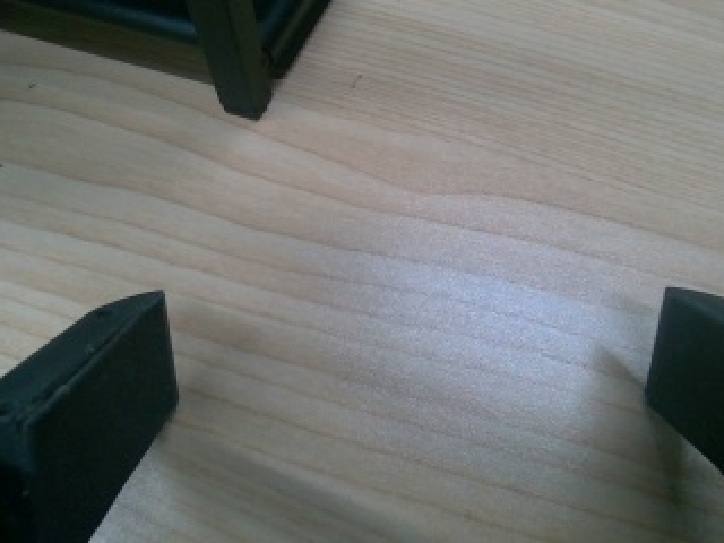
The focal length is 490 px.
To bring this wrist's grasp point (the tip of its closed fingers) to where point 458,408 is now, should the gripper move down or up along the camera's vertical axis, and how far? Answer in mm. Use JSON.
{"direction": "down", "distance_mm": 18}

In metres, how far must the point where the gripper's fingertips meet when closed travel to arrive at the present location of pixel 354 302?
0.01

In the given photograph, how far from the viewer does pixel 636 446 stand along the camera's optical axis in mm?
92

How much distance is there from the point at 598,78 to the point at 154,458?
0.470 ft

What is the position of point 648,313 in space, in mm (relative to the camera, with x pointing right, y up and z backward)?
(61, -9, -104)

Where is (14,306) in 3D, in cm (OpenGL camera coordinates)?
(-7.5, -0.8, -10.5)

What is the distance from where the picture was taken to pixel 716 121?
12.8 cm

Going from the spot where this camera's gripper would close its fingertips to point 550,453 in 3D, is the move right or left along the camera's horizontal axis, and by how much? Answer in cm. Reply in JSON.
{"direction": "right", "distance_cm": 2.6}

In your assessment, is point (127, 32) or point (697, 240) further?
point (127, 32)

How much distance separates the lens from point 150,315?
0.07 meters

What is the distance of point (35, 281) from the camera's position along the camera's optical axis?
0.352ft

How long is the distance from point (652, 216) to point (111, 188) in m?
0.13

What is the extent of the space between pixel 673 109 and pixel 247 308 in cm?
12.1

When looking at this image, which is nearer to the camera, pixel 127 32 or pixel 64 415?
pixel 64 415

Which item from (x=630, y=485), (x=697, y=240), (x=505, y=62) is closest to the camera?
(x=630, y=485)

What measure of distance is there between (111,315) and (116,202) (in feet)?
0.18

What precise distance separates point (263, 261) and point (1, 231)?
0.205 ft

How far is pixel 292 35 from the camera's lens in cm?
13.2

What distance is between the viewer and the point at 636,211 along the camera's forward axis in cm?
11.5

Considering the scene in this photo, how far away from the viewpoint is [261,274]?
0.11 meters

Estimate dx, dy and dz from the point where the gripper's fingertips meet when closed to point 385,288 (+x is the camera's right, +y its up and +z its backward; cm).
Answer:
(-0.4, 0.5, 0.6)

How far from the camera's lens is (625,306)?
10.4 cm

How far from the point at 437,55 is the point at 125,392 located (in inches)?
4.69

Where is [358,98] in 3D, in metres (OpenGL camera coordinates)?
(-0.001, 0.046, -0.132)

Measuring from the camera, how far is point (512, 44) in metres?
0.14

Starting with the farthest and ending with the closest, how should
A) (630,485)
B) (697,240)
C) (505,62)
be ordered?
(505,62)
(697,240)
(630,485)
